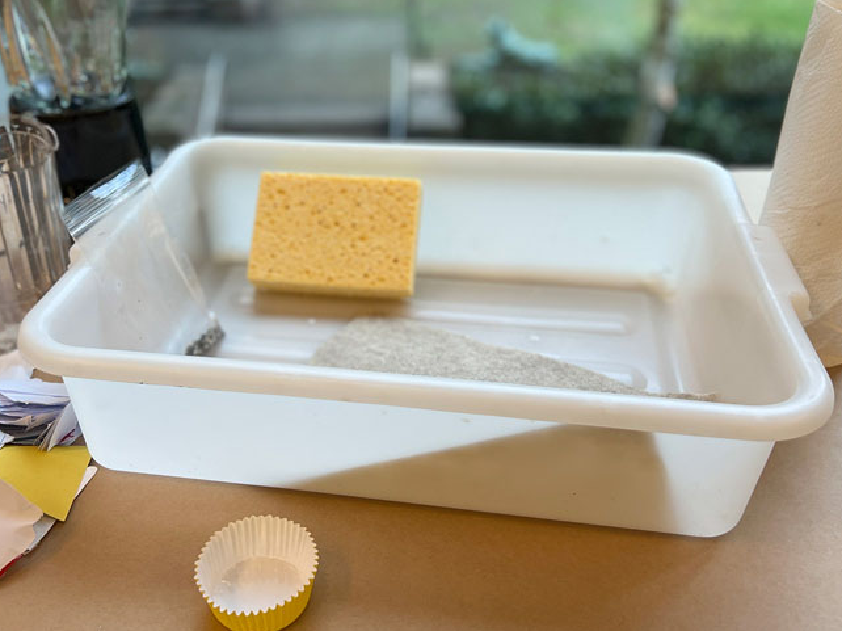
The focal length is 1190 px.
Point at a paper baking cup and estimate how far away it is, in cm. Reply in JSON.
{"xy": [257, 573], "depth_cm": 70.7}
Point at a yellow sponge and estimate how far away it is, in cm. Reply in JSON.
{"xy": [336, 235], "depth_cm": 93.9}
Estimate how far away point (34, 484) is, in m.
0.747
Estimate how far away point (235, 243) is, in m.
1.007
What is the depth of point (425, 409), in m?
0.690
